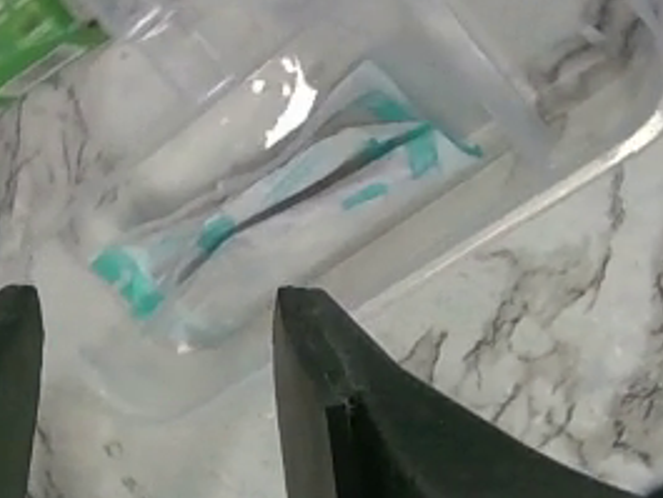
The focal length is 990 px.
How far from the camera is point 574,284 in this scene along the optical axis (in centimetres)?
23.2

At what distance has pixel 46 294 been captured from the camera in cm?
25.9

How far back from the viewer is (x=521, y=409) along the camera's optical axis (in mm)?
250

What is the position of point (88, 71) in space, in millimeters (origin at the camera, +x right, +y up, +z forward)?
(-58, 42, 228)

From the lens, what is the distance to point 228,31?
0.715 ft

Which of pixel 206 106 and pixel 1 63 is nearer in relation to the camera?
pixel 1 63

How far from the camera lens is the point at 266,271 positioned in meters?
0.244

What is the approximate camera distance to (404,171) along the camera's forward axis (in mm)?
223

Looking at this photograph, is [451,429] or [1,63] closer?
[451,429]

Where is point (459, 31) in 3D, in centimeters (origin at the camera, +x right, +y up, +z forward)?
(2.6, 4.6, 21.0)

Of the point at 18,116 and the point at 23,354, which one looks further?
the point at 18,116

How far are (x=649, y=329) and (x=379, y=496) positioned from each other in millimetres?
168

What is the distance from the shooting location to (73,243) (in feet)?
0.822

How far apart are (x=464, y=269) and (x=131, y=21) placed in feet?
0.315

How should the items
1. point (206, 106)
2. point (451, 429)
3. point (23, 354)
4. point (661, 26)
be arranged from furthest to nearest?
1. point (206, 106)
2. point (661, 26)
3. point (23, 354)
4. point (451, 429)

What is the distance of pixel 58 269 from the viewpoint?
255 millimetres

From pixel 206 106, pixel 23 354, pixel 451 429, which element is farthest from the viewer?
pixel 206 106

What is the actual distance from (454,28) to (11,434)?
133mm

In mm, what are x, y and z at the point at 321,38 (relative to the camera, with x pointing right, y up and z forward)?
(-2, 46, 215)

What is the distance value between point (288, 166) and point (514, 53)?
0.183 ft

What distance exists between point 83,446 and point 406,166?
12.9 cm

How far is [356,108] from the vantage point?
0.723 feet
